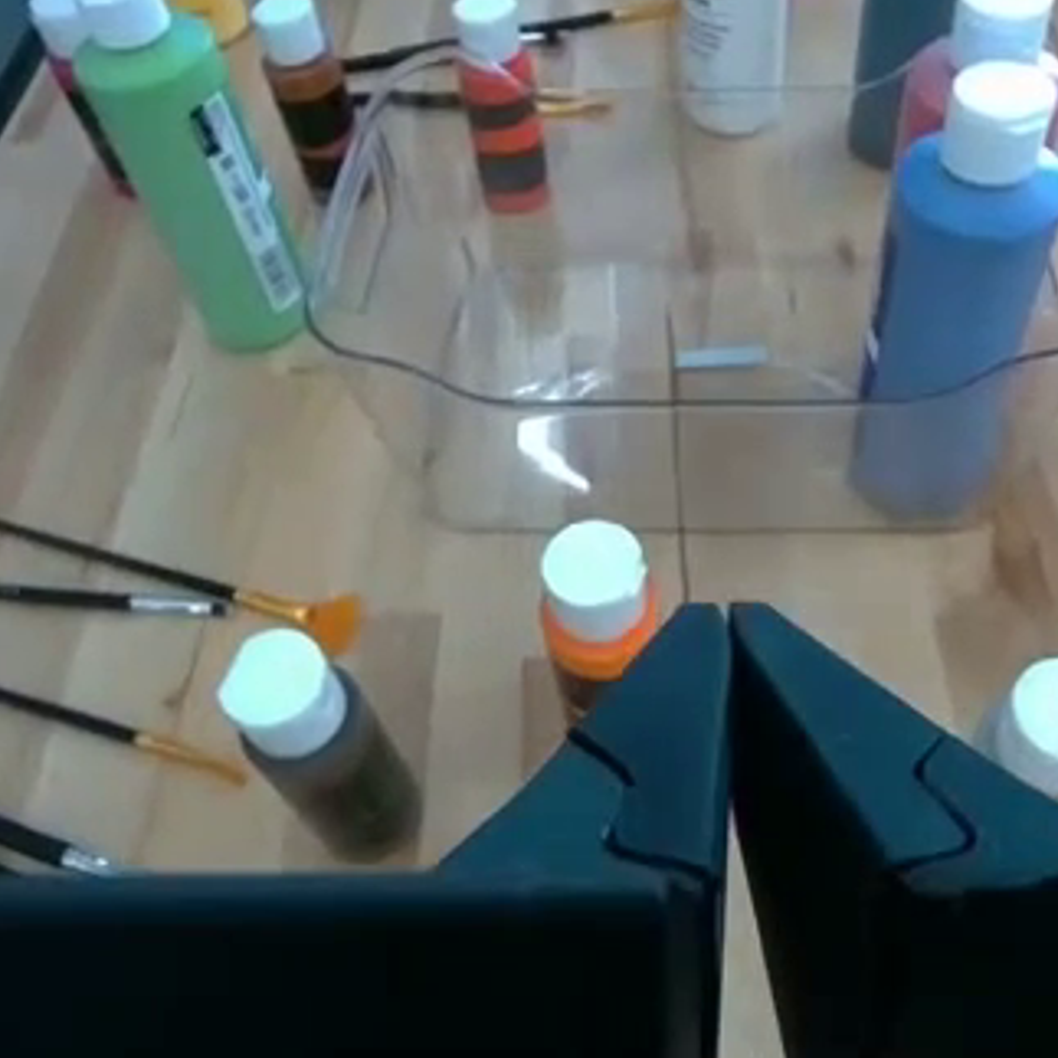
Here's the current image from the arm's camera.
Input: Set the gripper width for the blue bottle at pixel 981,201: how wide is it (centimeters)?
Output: 4.4 centimeters
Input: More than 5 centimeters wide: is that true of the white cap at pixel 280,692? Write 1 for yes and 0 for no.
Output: 0
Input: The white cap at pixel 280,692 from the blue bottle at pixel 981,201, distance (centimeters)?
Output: 22.4 centimeters
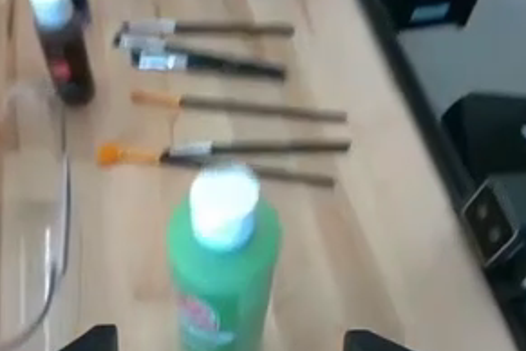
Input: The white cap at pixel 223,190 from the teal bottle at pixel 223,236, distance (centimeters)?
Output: 1.8 centimeters
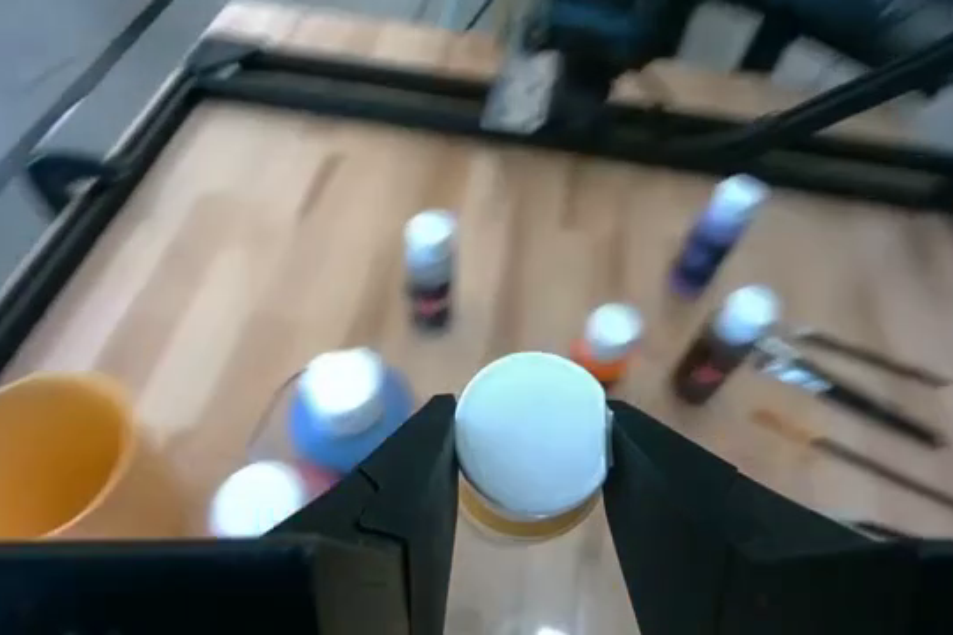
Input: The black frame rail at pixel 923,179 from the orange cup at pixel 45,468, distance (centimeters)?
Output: 72.2 centimeters
